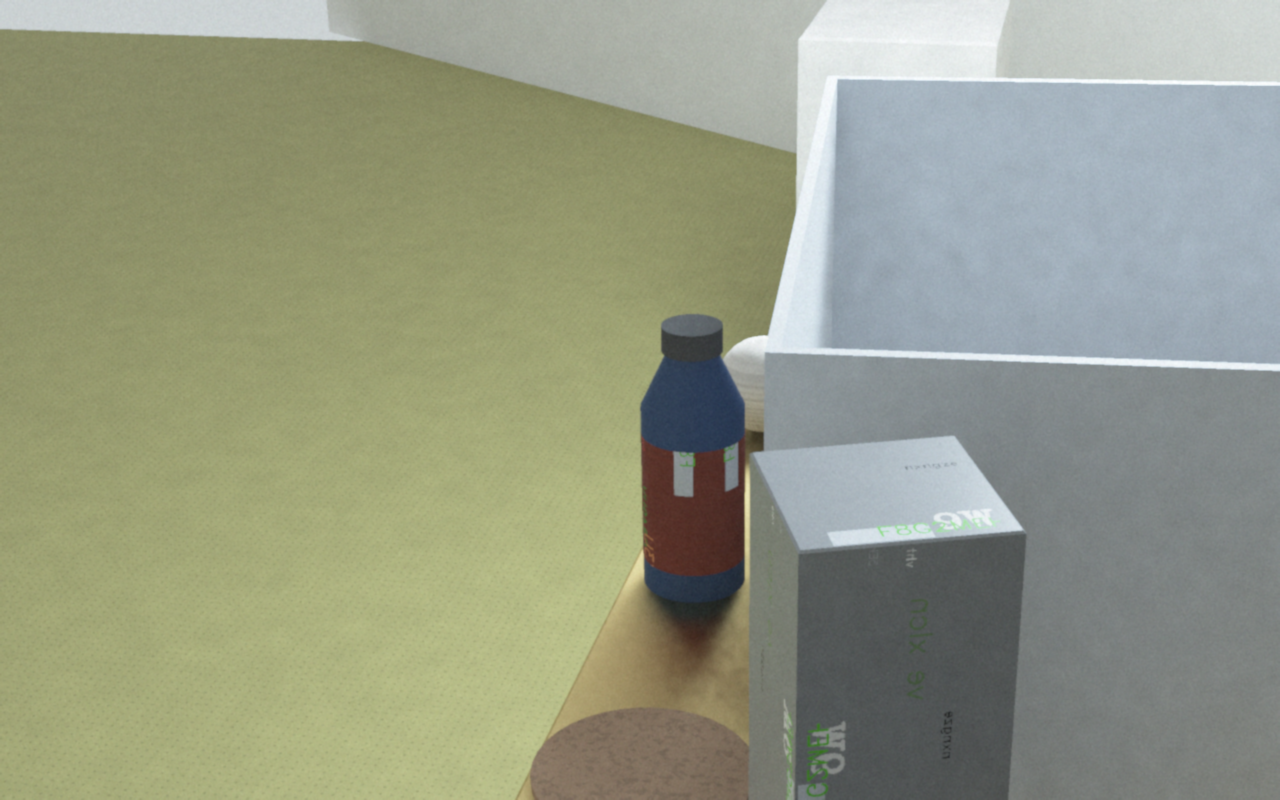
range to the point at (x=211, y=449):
3.0 m
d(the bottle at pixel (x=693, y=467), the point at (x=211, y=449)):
2.2 m
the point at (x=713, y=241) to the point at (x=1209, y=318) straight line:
2.9 m
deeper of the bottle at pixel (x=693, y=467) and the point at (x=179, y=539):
the point at (x=179, y=539)
